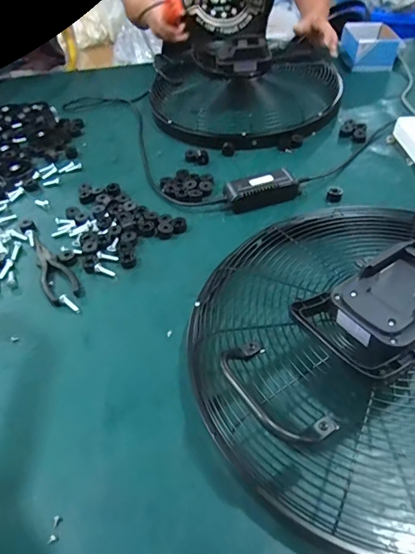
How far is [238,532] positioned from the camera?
1.215 ft

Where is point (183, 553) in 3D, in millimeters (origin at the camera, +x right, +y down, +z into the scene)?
(-21, 244, 362)

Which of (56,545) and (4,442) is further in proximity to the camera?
(4,442)

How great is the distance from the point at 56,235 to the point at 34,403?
1.003 feet

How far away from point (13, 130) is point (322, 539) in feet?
3.212

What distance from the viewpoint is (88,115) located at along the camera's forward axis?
1.016 metres

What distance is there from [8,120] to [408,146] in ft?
2.922

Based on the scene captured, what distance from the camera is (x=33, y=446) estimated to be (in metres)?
0.445

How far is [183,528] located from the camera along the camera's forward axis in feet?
1.238

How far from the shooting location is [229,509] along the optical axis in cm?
38.4

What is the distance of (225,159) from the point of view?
0.843 meters

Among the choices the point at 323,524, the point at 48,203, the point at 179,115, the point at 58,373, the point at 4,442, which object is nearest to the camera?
the point at 323,524

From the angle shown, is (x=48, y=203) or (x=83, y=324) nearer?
(x=83, y=324)

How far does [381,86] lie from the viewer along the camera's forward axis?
3.499 feet

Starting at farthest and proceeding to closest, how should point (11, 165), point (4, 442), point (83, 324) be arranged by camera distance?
point (11, 165) > point (83, 324) > point (4, 442)

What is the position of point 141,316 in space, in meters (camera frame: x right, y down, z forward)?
(-0.090, 0.054, 0.559)

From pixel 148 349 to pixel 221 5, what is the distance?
1232 millimetres

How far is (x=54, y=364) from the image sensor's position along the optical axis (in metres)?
0.513

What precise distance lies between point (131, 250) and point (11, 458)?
325 mm

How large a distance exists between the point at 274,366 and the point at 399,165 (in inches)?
20.53

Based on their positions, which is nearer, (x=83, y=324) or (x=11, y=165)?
(x=83, y=324)

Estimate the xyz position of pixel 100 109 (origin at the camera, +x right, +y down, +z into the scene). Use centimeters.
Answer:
(-27.2, -42.3, 103.8)

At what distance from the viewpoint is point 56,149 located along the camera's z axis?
89.1cm
